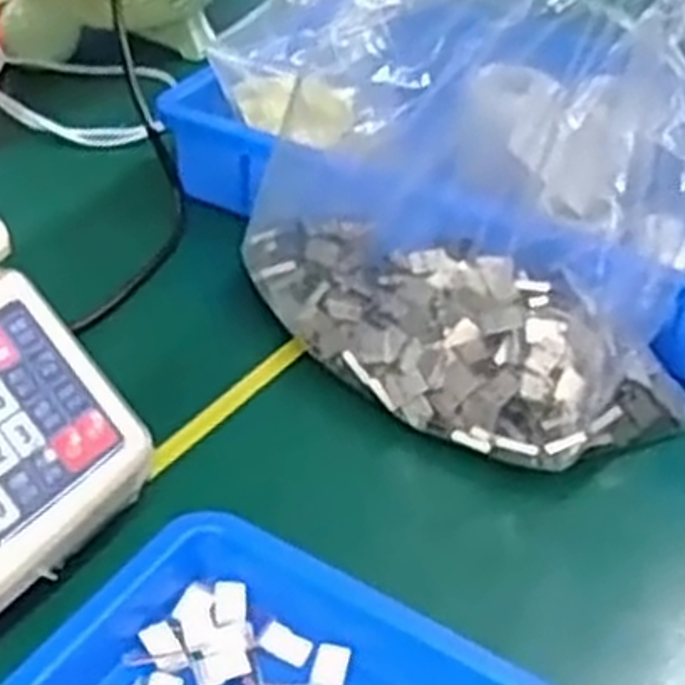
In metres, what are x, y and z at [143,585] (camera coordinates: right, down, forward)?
(-0.077, 0.094, 0.461)

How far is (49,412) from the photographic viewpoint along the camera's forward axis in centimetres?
47.0

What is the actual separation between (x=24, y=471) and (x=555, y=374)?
242 millimetres

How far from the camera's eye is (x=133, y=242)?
831 mm

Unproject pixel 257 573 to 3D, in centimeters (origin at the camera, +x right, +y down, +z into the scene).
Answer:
(-3.4, 9.0, 47.1)

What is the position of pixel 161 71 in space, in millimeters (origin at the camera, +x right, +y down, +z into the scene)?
(-125, -188, 829)

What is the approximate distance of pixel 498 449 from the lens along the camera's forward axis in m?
0.549

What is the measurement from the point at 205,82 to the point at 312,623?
34.5 centimetres

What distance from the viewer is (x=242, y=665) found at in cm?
44.5

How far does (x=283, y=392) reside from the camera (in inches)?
23.38

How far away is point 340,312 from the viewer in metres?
0.607

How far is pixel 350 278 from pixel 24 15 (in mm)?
343

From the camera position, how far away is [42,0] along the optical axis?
81.1 centimetres

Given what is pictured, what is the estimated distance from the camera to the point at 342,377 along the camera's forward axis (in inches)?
22.83

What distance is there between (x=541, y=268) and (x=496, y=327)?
41 mm

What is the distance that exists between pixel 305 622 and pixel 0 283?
183 mm

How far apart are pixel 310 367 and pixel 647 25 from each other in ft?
0.716

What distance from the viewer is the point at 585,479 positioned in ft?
1.862
